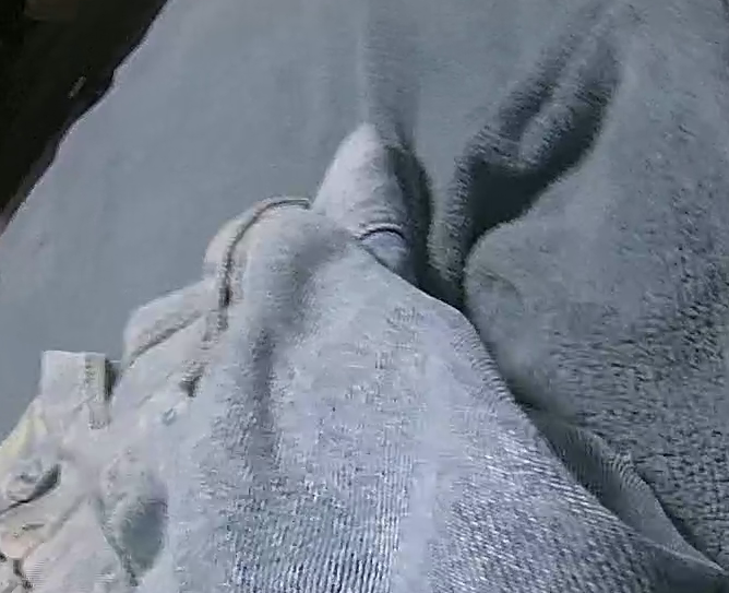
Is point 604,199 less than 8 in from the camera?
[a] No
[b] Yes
[a] No
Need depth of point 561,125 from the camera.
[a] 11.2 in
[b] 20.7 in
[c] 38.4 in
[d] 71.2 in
[a] 11.2 in
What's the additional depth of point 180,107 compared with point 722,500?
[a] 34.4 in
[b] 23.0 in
[b] 23.0 in
